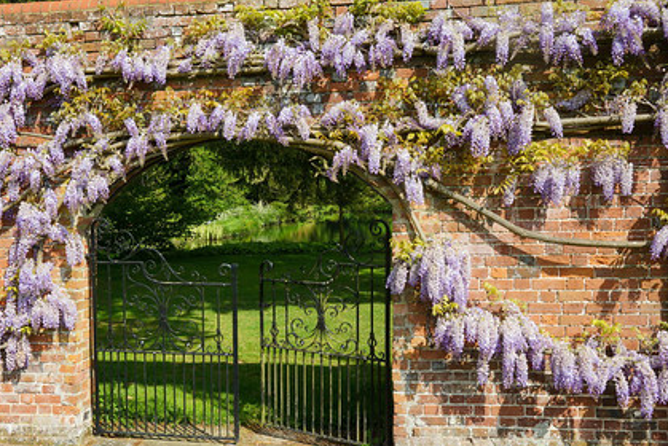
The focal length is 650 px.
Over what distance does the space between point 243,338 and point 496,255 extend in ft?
20.6

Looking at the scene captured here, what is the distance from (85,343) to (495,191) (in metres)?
3.80

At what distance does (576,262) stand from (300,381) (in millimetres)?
3872

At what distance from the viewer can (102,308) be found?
12.8m

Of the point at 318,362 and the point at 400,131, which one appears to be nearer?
the point at 400,131

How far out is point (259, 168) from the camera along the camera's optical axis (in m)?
11.3

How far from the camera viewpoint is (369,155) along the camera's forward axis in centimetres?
510

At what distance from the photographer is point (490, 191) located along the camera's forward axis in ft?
17.1

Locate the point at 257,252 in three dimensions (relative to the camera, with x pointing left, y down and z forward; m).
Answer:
(2.59, 0.99, 21.63)

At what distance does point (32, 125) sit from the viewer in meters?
5.55

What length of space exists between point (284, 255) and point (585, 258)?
16131 millimetres

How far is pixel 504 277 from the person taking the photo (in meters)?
5.19

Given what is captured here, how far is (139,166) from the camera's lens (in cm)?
558

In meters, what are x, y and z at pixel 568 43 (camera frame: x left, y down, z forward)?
(-1.71, -1.31, 4.91)

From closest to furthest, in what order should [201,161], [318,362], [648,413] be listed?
1. [648,413]
2. [318,362]
3. [201,161]

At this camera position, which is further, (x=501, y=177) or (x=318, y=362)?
(x=318, y=362)

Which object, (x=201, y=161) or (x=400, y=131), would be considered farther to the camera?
(x=201, y=161)

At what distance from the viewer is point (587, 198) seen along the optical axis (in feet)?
16.9

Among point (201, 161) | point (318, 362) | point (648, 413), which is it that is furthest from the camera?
point (201, 161)

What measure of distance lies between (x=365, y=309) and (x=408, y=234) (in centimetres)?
811

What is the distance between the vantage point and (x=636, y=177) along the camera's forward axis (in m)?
5.10

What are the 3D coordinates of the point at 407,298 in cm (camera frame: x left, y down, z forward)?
(-59, 61, 531)

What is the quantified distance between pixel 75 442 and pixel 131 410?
4.14 ft
